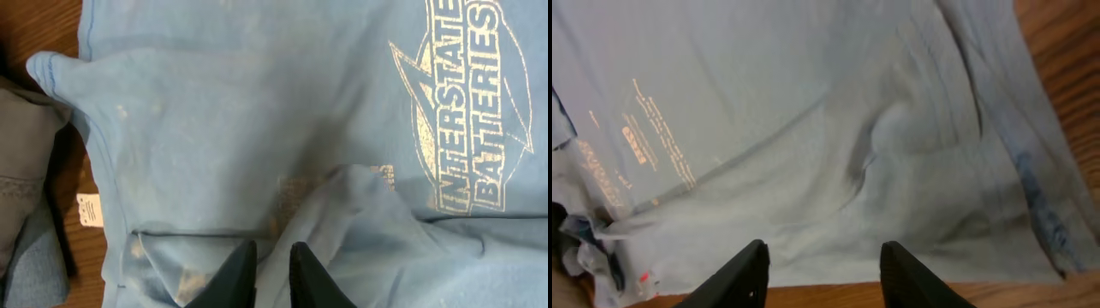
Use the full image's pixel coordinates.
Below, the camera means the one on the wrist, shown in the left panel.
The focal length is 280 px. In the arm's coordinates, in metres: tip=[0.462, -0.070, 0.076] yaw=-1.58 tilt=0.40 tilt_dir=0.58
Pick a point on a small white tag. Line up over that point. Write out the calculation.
Small white tag: pixel (88, 210)
Where the gripper would land: (303, 191)
Error right in the image ≈ -0.171 m
Error up in the image ≈ -0.027 m
Image right, in the arm's axes = (cos(yaw), sin(yaw)) = (cos(-1.58), sin(-1.58)) = (-0.009, -1.000)
Image up, in the arm's axes = (-sin(yaw), cos(yaw)) = (1.000, -0.009)
Move = error right · image right + error up · image up = -0.171 · (-0.009, -1.000) + (-0.027) · (1.000, -0.009) = (-0.025, 0.171) m
Target = tip + move = (0.462, -0.070) + (-0.025, 0.171) = (0.437, 0.101) m
Distance to move = √((-0.025)² + 0.171²) = 0.173 m
Lined up before moving (within 0.02 m)? 0.173 ≥ 0.02, so no
